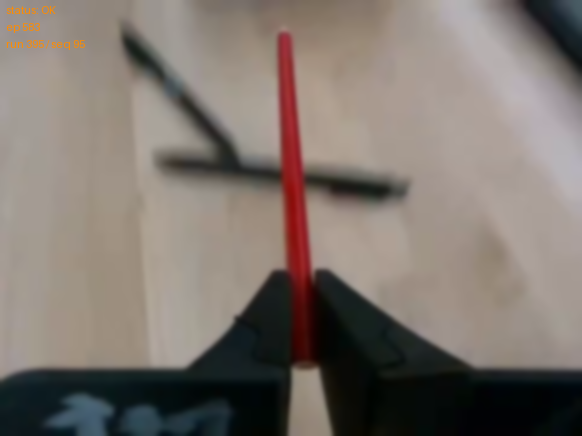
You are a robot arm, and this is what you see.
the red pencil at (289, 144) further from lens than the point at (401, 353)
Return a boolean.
True

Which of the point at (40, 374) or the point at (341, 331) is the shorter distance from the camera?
The point at (40, 374)

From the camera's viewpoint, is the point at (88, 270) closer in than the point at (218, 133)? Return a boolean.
True

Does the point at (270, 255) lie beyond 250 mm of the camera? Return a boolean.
False

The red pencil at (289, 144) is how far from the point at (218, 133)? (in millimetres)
115 mm

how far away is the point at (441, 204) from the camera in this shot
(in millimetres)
226 mm

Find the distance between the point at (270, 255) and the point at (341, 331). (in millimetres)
130 mm

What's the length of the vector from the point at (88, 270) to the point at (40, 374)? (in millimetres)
175 mm

